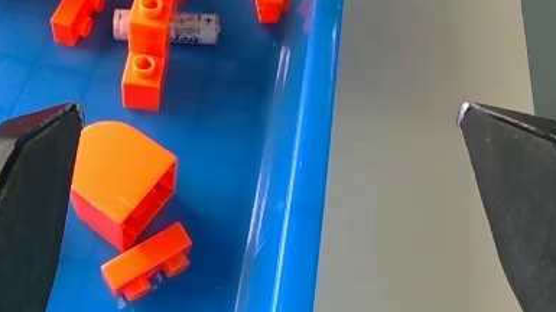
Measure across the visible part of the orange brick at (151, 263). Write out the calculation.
Real size ≈ 2.8 cm
Endpoints: (110, 287), (189, 242)
Apparent size = √((189 − 110)² + (287 − 242)²) = 91 px
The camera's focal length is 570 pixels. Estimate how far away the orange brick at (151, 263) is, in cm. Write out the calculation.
Depth = focal length × real size ÷ apparent size = 570 × 2.8 ÷ 91 = 17.5 cm
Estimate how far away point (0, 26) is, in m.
0.239
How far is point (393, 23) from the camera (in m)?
0.272
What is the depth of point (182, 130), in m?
0.222
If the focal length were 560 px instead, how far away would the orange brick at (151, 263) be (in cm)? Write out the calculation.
Depth = focal length × real size ÷ apparent size = 560 × 2.8 ÷ 91 = 17.2 cm
